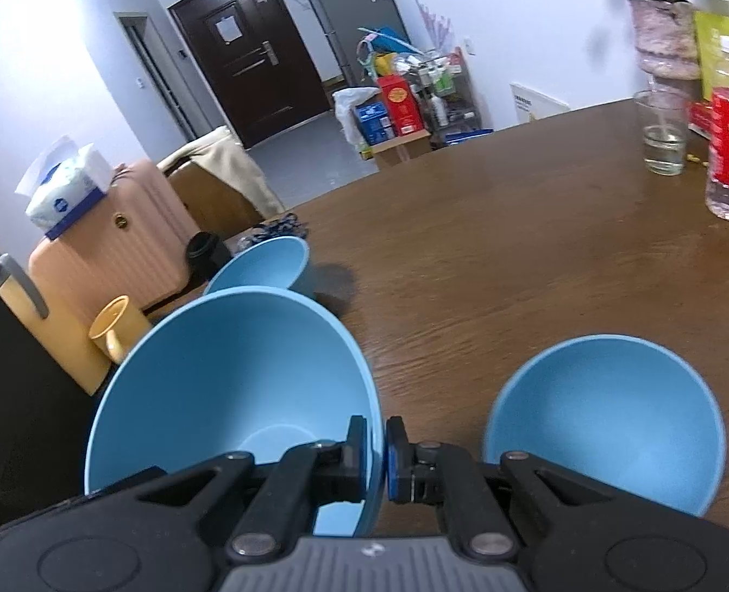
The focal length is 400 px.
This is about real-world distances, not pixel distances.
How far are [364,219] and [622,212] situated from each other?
0.37 metres

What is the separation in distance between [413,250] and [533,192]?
192 mm

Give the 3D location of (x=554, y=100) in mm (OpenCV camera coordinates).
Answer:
(632, -674, 1142)

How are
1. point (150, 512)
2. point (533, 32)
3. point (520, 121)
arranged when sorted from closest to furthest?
point (150, 512) → point (533, 32) → point (520, 121)

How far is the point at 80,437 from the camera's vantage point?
0.48 meters

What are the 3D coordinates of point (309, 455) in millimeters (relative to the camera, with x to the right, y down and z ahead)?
(-14, 38, 91)

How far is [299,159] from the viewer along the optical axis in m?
3.61

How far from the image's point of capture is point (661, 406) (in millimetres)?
212

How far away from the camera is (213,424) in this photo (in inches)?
7.52

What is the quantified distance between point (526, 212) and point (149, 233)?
1.878 ft

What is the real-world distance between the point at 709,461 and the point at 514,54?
1555 mm

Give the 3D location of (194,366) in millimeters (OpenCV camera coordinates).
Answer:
(-85, 34, 186)

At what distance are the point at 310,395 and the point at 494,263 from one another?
320 mm

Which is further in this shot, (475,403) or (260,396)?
(475,403)

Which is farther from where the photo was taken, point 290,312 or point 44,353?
point 44,353

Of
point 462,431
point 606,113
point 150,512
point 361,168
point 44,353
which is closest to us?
point 150,512

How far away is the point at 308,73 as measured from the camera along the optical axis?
4.30 metres

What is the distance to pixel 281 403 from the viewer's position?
7.60 inches

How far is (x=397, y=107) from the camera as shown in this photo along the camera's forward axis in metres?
1.85

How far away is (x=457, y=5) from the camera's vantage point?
1499 mm

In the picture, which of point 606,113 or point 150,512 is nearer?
point 150,512

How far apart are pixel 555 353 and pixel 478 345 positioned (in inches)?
4.84

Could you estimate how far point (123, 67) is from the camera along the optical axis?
236.9cm
